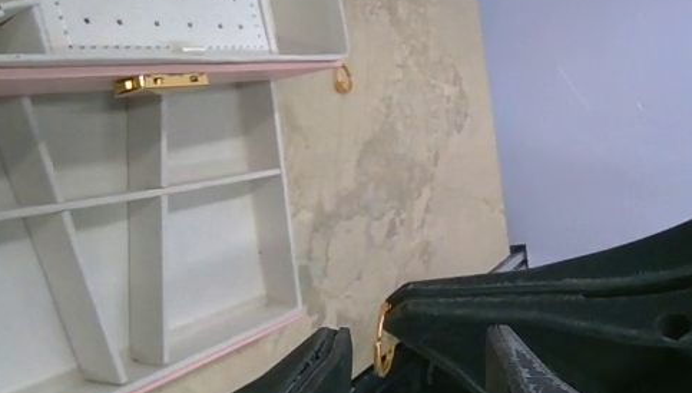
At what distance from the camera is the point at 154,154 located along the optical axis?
0.300 m

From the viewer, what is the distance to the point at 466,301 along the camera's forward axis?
173mm

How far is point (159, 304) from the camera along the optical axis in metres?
0.295

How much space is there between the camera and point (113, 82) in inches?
9.46

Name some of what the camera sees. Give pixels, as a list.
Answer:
- gold ring [381,347]

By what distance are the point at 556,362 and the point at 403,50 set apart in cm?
43.3

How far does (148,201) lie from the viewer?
0.301 metres

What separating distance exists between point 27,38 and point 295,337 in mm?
256

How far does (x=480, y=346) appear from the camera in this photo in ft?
0.575

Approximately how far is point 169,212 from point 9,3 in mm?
143

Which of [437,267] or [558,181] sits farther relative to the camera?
[558,181]

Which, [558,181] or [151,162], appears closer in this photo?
[151,162]

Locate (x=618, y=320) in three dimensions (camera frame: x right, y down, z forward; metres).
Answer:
(0.075, 0.034, 0.159)

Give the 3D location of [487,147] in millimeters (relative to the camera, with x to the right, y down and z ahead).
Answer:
(170, -59, 723)

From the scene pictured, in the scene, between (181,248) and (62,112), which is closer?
(62,112)

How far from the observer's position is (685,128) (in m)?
0.639

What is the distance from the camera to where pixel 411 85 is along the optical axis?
1.887ft

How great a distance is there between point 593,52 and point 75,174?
58.0 cm
